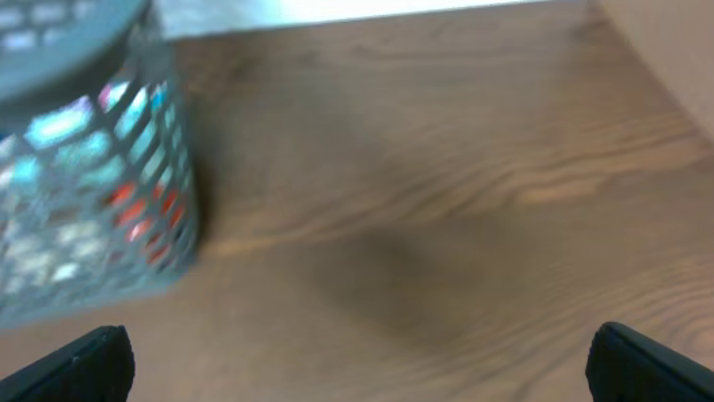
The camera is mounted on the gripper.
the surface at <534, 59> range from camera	59.1 centimeters.
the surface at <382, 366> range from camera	36.9 centimeters.
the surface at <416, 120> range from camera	52.5 centimeters.
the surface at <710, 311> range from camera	40.1 centimeters.
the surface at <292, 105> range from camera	53.5 centimeters.
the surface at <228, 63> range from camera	57.6 centimeters.
